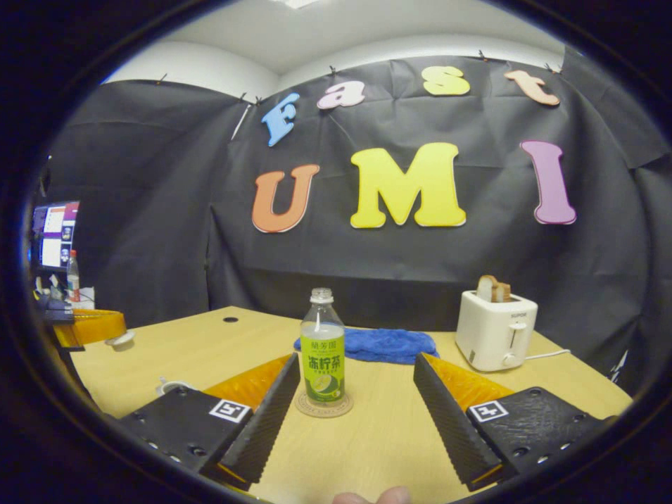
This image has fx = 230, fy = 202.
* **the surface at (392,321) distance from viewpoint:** 65.0 cm.
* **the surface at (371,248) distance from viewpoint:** 69.2 cm.
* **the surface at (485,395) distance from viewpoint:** 6.6 cm.
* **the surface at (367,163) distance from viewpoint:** 73.7 cm.
